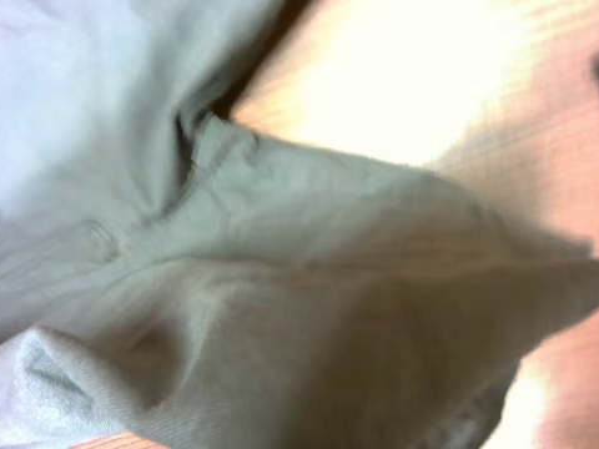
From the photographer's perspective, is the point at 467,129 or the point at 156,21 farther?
the point at 156,21

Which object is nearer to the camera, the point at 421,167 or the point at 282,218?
the point at 421,167

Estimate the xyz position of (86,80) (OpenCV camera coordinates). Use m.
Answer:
(-0.165, -0.112, 0.314)

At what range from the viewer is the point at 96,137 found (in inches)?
12.42

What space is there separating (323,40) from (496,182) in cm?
14.3

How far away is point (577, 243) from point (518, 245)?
0.033m

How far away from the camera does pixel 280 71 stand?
0.274m

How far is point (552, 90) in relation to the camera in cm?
23.3

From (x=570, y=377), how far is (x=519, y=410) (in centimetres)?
3.9

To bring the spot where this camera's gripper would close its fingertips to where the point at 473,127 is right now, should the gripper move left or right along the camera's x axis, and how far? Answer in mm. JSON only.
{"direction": "right", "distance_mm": 106}

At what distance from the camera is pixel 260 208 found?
29.3 centimetres

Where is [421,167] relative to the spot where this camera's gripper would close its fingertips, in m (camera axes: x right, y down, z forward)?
(0.077, -0.071, 0.164)

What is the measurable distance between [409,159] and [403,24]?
8.3 centimetres

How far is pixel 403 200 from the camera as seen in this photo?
0.865ft

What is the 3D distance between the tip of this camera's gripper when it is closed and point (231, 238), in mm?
214

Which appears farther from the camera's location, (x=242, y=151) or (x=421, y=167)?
(x=242, y=151)

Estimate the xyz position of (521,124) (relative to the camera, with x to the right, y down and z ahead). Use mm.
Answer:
(134, -61, 240)

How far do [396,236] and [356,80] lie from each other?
0.105 metres

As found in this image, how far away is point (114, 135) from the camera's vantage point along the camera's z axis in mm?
310

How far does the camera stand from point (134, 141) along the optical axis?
1.004ft

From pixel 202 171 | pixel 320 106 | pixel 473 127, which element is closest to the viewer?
pixel 473 127

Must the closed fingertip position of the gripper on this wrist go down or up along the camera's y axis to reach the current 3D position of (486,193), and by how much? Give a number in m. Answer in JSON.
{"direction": "up", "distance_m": 0.054}

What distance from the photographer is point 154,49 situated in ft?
0.950

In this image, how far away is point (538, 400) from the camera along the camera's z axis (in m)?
0.261

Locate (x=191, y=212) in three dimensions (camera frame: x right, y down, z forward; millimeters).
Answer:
(-81, -9, 307)

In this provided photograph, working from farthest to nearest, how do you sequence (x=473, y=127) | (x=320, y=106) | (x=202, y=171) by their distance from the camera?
1. (x=202, y=171)
2. (x=320, y=106)
3. (x=473, y=127)

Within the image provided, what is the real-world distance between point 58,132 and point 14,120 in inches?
1.85
